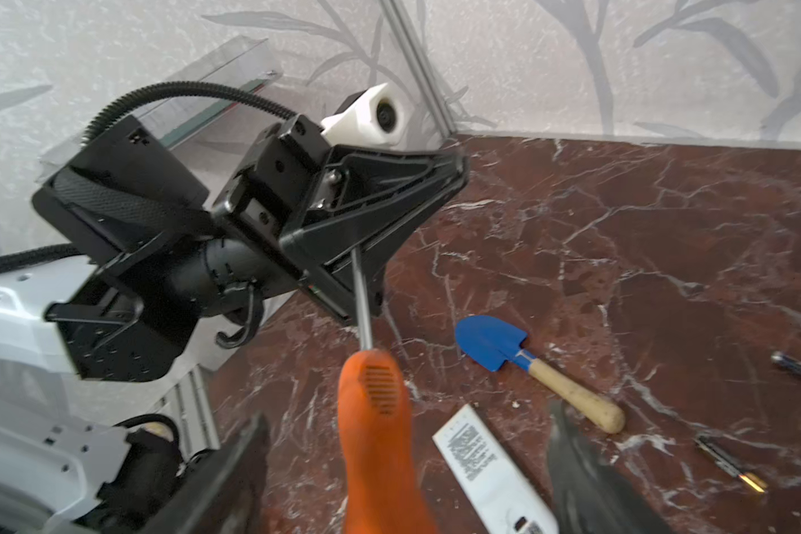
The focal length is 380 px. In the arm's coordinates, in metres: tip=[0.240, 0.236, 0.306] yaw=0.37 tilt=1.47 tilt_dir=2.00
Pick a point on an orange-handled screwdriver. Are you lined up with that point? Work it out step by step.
Orange-handled screwdriver: pixel (388, 516)
Going straight down, the gripper lands at: (425, 465)
Error right in the picture ≈ -0.007 m
Error up in the picture ≈ -0.013 m
Picture right, in the arm's axes = (cos(yaw), sin(yaw)) = (cos(0.37), sin(0.37)) = (0.932, 0.362)
Picture up, in the arm's axes = (-sin(yaw), cos(yaw)) = (-0.362, 0.932)
Move = error right × picture right + error up × picture up = -0.007 × (0.932, 0.362) + (-0.013) × (-0.362, 0.932) = (-0.002, -0.015) m
New position = tip + move = (0.240, 0.236) + (-0.002, -0.015) = (0.238, 0.221) m
Distance to move = √((-0.002)² + (-0.015)²) = 0.015 m
Lined up (within 0.02 m)? 0.015 < 0.02, so yes
